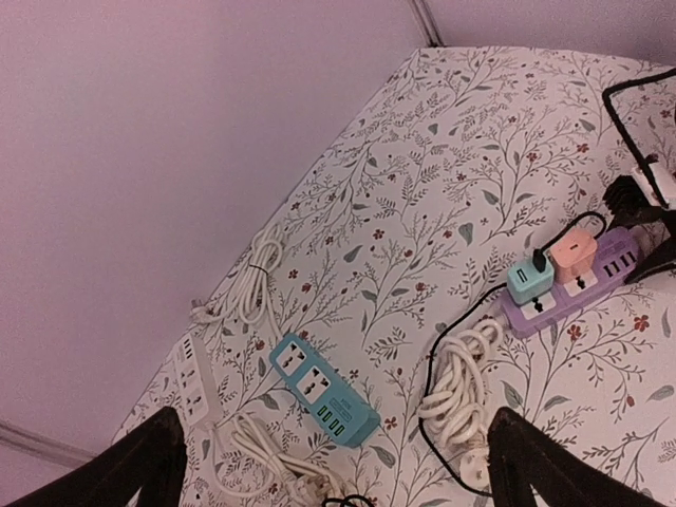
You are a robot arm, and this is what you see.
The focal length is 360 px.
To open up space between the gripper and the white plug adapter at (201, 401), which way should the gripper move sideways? Right.
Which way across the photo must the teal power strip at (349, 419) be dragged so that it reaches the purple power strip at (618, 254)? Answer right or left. Right.
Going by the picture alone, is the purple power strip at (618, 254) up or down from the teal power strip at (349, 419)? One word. Up.
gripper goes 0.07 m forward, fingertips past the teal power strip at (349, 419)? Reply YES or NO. NO.
